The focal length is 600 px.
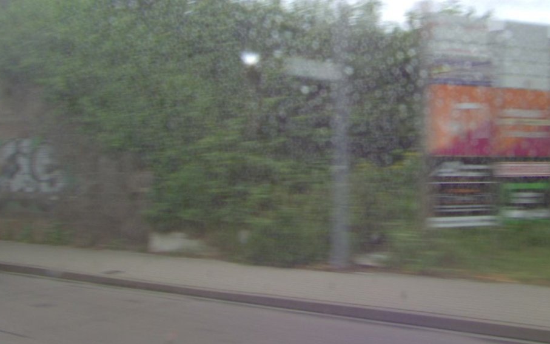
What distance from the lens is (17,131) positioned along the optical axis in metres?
15.8

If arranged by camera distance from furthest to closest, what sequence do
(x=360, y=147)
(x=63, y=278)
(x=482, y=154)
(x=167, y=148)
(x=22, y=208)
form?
(x=22, y=208) → (x=360, y=147) → (x=167, y=148) → (x=63, y=278) → (x=482, y=154)

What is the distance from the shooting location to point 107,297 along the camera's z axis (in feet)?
28.3

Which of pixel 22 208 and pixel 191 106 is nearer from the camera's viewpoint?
pixel 191 106

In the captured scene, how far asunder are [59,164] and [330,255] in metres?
7.63

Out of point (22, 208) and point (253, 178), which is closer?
point (253, 178)

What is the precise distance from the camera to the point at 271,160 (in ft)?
43.5

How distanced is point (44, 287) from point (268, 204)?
4010mm

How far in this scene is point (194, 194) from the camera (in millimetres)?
12146

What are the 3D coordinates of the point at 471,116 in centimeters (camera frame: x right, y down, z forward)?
(327, -88, 958)

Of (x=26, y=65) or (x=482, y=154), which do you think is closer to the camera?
(x=482, y=154)

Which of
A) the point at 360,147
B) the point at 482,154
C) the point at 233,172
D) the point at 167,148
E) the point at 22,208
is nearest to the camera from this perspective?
the point at 482,154

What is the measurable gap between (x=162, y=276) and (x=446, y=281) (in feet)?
14.5

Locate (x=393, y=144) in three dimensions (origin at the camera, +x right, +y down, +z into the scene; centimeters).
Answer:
(301, -68, 1490)

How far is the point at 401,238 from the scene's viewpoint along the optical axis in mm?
9010

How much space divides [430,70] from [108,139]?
720 cm

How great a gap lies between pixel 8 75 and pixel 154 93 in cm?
370

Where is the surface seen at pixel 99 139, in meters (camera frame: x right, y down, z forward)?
(-3.69, -0.65, 13.34)

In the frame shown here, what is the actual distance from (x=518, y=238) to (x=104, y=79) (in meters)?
10.2

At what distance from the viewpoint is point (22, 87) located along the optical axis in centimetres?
1565

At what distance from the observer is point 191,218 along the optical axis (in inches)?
467

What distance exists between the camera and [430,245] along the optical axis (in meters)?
9.31

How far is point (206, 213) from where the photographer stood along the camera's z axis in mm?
11902
